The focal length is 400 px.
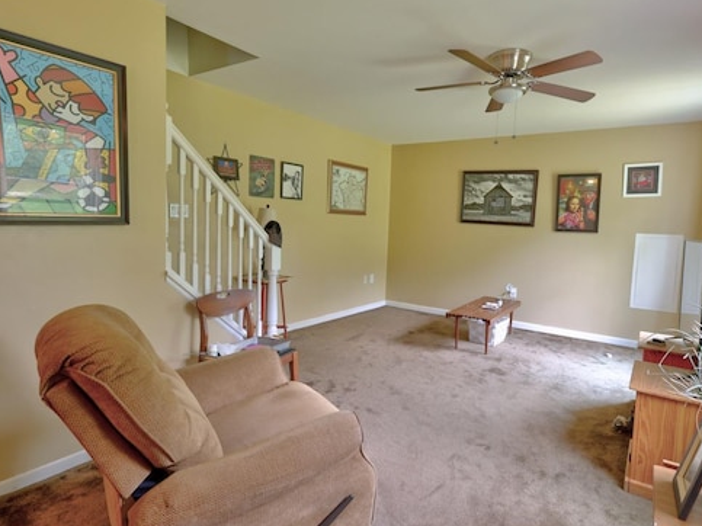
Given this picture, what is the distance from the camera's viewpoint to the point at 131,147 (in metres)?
2.22

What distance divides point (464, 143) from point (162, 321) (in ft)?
13.9

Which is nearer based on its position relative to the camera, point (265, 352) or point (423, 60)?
point (265, 352)

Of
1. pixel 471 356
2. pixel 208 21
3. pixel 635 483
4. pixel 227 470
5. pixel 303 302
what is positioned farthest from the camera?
pixel 303 302

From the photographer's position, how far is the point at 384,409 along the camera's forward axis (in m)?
2.79

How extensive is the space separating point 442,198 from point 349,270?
1.65 metres

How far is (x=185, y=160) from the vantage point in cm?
269

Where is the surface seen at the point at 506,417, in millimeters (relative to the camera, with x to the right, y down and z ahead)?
(1076, 1061, 2640)

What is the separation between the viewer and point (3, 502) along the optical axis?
1967 millimetres

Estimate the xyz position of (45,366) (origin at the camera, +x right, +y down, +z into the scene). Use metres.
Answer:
(-0.81, 0.28, 1.17)

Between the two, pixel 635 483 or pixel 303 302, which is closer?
pixel 635 483

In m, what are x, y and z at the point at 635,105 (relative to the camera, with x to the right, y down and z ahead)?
(2.57, -1.42, 3.28)

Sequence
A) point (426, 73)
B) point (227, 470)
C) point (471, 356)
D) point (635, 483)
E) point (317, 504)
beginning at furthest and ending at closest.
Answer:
point (471, 356) > point (426, 73) > point (635, 483) > point (317, 504) > point (227, 470)

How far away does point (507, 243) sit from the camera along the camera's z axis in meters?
4.88

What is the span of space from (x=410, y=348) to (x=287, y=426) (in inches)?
99.9

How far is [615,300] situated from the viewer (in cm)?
418

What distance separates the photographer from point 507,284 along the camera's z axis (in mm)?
4893

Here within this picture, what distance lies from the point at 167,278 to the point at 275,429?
4.04ft

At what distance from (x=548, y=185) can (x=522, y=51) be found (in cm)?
256

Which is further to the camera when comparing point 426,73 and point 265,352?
point 426,73

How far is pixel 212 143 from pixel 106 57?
166 centimetres

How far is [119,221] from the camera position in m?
2.22

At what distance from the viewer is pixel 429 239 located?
221 inches
